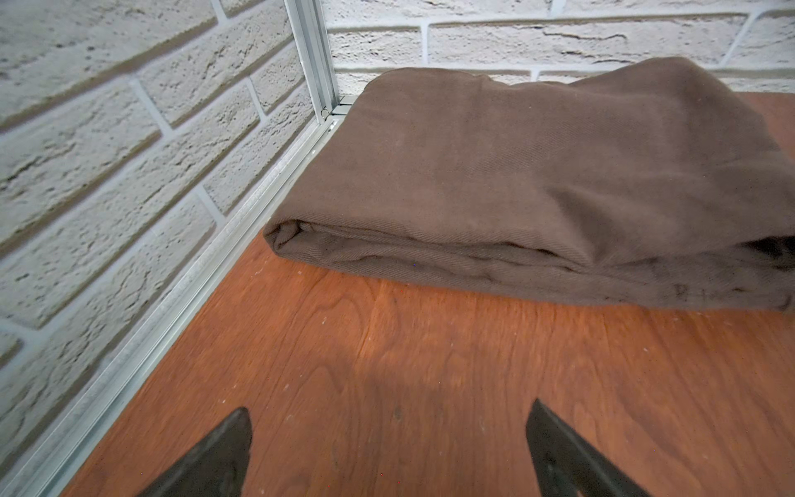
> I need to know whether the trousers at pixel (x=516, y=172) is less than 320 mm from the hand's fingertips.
Yes.
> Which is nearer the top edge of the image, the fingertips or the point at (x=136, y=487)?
The fingertips.
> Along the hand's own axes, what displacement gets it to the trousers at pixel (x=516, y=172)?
103 mm to the right / 44 mm up / 165 mm forward.
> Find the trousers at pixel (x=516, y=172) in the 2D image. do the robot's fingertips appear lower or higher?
Lower.
